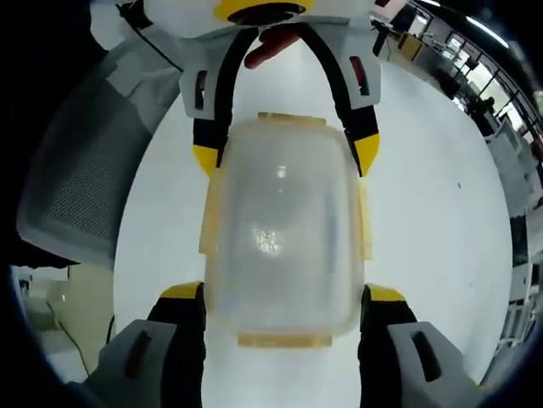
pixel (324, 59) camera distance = 0.07 meters.
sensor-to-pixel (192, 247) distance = 0.17 meters.
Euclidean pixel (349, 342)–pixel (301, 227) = 0.15 meters.
